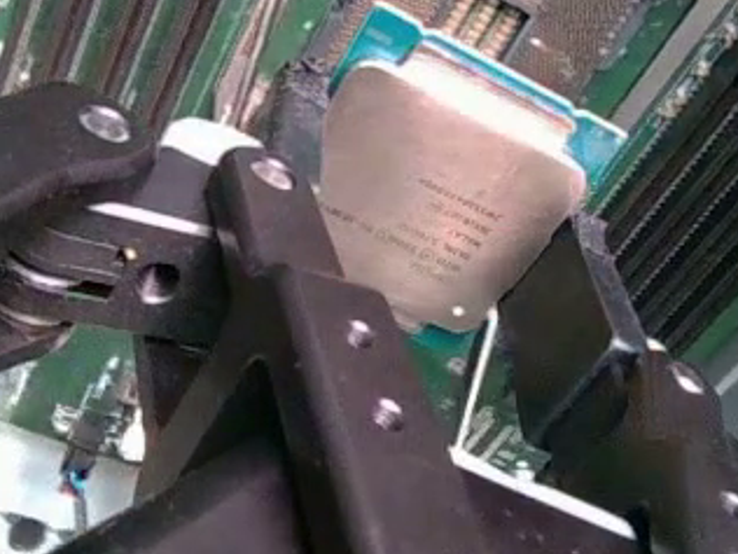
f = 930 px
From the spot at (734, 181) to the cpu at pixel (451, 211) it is 7cm.
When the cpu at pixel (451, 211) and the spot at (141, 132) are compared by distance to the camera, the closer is the spot at (141, 132).
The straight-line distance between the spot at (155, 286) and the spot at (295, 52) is 8cm.
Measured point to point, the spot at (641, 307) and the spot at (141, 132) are 13cm apart.
